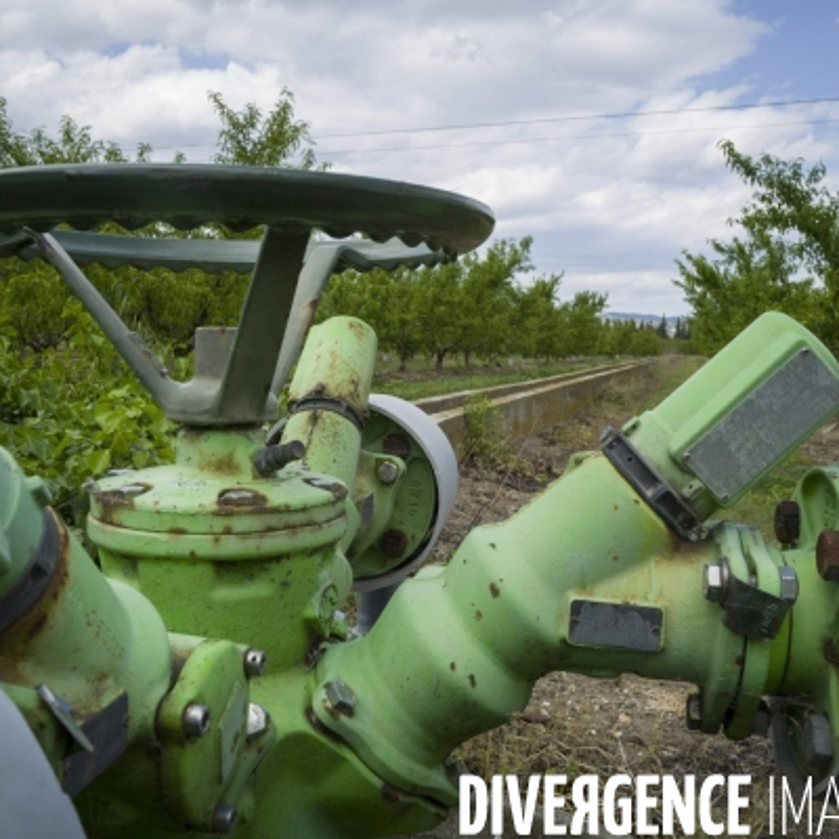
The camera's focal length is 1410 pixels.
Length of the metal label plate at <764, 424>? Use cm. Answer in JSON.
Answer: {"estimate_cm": 11.3}
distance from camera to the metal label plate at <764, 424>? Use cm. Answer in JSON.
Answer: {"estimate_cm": 94.1}
